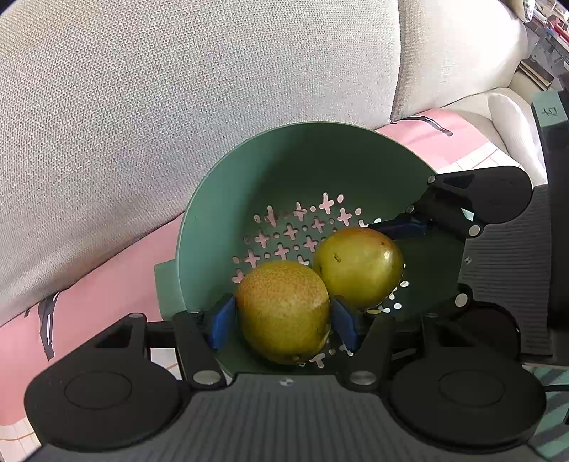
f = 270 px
The range from the camera to the surface at x=104, y=352 is 61mm.
The image puts the surface at x=421, y=257 at a depth of 199mm.
The camera is separated from the surface at x=455, y=208 by 141mm.
The z-distance from the camera to the surface at x=136, y=150 is 195mm.
Of the surface at x=330, y=288 and the surface at x=127, y=286, the camera is closer to the surface at x=330, y=288.
